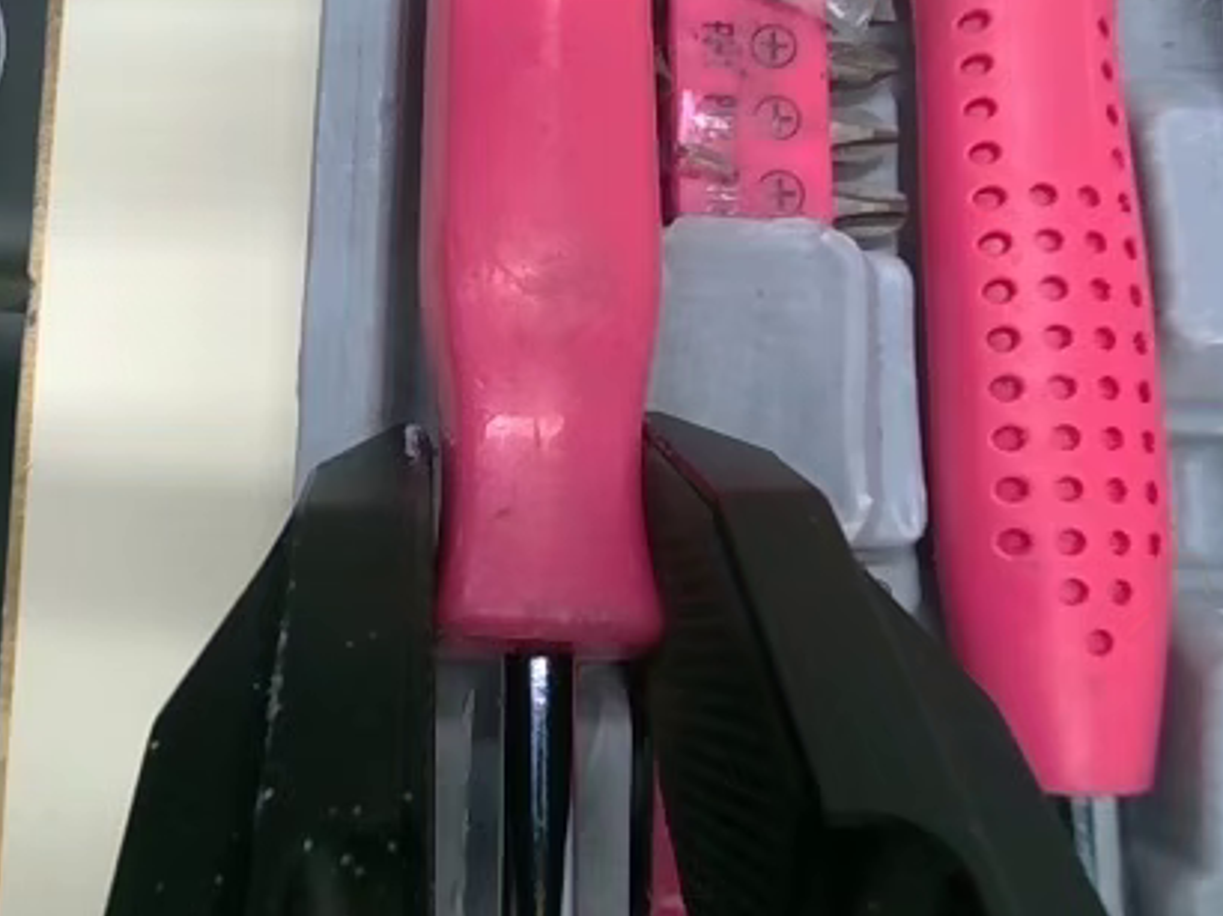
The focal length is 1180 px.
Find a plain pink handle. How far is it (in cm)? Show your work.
Location: (541, 93)
Edge pixels: (422, 199), (657, 199)
Apparent size = 657 - 422 = 235 px
Real size: about 2.0 cm
Depth = focal length * real size / apparent size = 1180 * 2.0 / 235 = 10.0 cm
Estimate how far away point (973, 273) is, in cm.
10.2
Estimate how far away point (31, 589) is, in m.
0.122
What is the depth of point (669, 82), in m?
0.110
